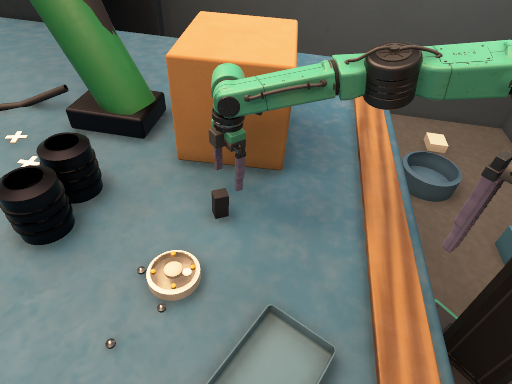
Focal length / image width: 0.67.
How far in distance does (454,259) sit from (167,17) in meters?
2.49

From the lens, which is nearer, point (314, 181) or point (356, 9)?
point (314, 181)

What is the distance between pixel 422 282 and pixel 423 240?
120.0 centimetres

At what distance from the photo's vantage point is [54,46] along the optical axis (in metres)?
1.54

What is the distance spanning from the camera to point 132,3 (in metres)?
2.36

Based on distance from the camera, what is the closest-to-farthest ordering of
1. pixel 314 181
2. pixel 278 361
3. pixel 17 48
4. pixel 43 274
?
pixel 278 361 → pixel 43 274 → pixel 314 181 → pixel 17 48

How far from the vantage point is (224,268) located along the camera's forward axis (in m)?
0.72

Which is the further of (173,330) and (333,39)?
(333,39)

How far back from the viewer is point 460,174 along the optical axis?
2034 millimetres

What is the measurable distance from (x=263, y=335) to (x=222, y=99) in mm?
423

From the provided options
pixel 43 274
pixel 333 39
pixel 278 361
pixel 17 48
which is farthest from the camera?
pixel 333 39

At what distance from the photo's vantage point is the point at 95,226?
0.79m

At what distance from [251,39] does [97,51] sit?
0.42m

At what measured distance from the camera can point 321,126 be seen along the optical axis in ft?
3.82

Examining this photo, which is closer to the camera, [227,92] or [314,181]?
[227,92]

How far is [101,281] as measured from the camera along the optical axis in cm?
68.2

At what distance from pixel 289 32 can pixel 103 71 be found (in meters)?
0.53

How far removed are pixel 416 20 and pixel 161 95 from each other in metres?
2.02

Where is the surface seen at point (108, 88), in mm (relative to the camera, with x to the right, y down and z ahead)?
(-418, -294, 981)

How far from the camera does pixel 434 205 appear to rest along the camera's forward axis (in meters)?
2.01

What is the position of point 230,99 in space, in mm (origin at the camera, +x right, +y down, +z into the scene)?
(-44, -161, 602)

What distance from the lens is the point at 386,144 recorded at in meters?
1.06

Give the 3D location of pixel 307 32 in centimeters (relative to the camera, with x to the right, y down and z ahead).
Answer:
(37.1, -115.0, 249.5)
